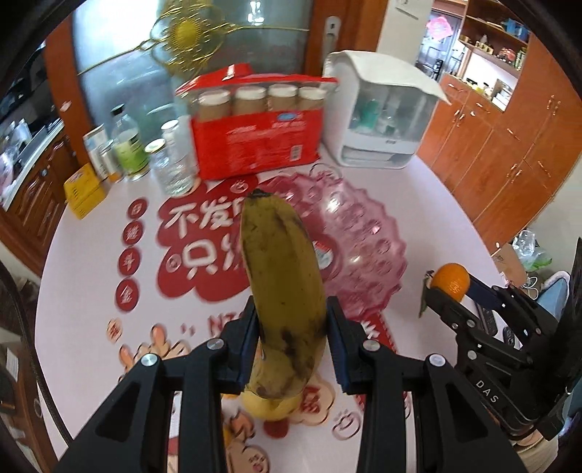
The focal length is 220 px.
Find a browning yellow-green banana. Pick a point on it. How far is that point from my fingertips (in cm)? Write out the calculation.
Where the fingertips would meet: pixel (289, 305), depth ~ 13.1 cm
Browning yellow-green banana: pixel (279, 258), depth ~ 8.8 cm
Forward = object depth - fingertip depth = 8.8 - 13.1 = -4.3 cm
Right of the fingertips ~ -0.4 cm
Down from the fingertips ~ -3.0 cm
Total distance = sqrt(forward**2 + right**2 + down**2) = sqrt((-4.3)**2 + (-0.4)**2 + (-3.0)**2) = 5.3 cm
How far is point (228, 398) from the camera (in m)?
0.249
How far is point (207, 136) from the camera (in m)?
0.361
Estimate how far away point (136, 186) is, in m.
0.443
